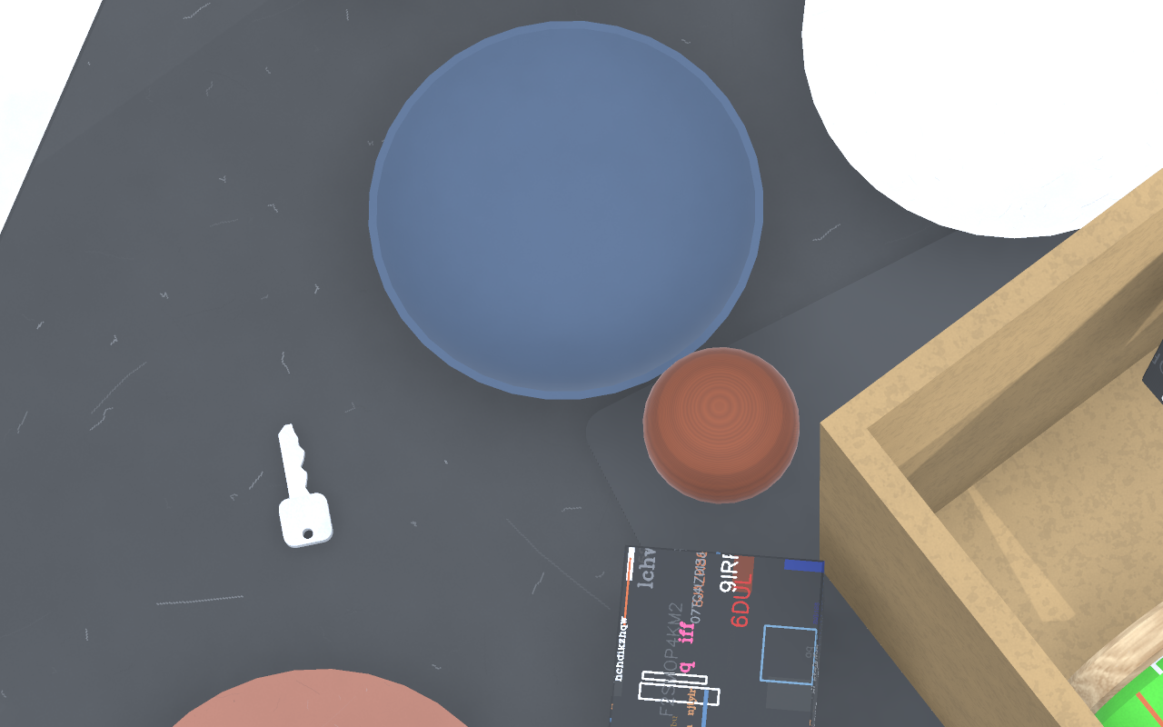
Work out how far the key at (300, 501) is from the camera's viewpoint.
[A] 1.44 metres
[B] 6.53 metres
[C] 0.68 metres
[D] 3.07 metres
A

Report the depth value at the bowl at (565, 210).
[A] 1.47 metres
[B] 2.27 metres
A

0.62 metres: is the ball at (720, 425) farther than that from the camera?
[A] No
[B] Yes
B

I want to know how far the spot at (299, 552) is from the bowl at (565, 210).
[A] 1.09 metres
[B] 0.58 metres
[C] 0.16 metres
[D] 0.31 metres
C

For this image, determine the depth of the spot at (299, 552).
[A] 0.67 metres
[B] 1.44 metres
B

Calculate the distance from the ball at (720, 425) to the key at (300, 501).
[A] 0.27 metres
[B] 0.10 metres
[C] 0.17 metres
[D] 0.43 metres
C

